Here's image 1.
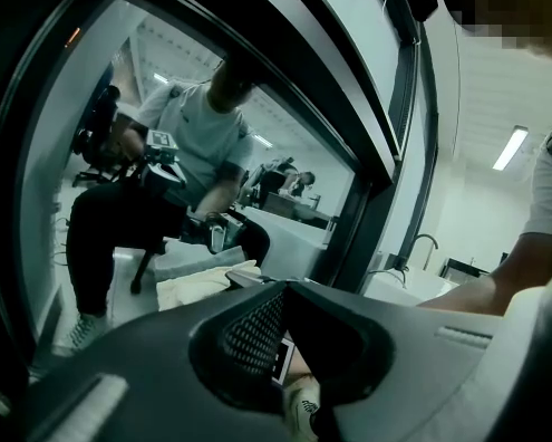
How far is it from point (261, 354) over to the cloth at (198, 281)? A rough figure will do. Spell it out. Seventeen centimetres.
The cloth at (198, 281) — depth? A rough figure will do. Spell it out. Twenty-two centimetres.
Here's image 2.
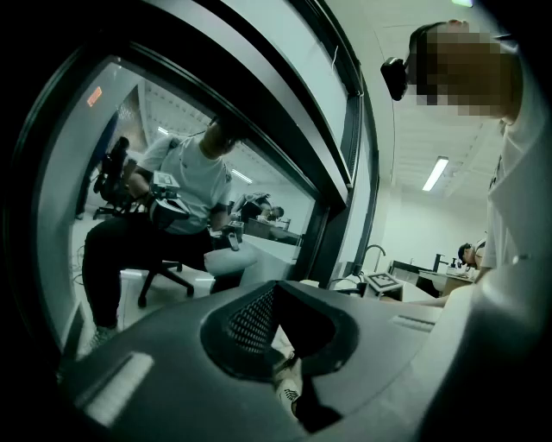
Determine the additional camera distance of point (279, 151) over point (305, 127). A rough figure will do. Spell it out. Eight centimetres.
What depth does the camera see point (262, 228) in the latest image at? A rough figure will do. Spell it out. One hundred sixty-eight centimetres.
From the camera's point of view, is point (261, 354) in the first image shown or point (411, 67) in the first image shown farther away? Point (411, 67) in the first image shown.
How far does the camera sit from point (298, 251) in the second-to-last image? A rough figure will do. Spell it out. Eighty-three centimetres.
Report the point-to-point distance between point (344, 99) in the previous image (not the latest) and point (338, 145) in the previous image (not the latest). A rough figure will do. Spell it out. Twenty centimetres.
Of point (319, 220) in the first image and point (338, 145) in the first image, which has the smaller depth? Point (338, 145) in the first image.
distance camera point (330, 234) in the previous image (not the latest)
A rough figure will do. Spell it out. Seventy-one centimetres.
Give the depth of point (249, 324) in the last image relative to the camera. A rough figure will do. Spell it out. Seven centimetres.
